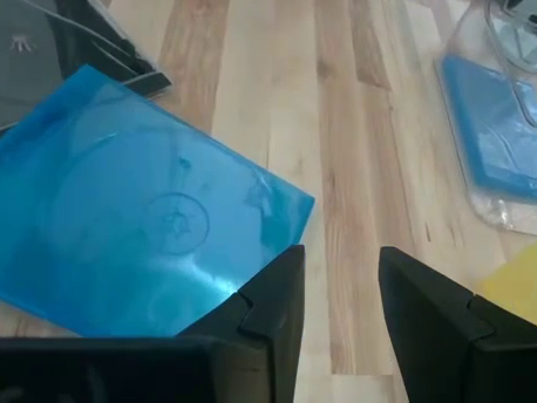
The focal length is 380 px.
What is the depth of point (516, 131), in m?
0.41
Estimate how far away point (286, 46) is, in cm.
35.7
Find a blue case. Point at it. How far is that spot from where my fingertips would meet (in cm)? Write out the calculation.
Where the fingertips would meet: pixel (343, 258), depth ≈ 10.9 cm
Blue case: pixel (109, 222), depth ≈ 20.5 cm
Forward = object depth - fingertip depth = 20.5 - 10.9 = 9.6 cm
Right of the fingertips ≈ -11.7 cm
Down from the fingertips ≈ -0.3 cm
Total distance = √(forward² + right² + down²) = √(9.6² + (-11.7)² + (-0.3)²) = 15.1 cm
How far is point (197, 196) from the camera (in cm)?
23.4
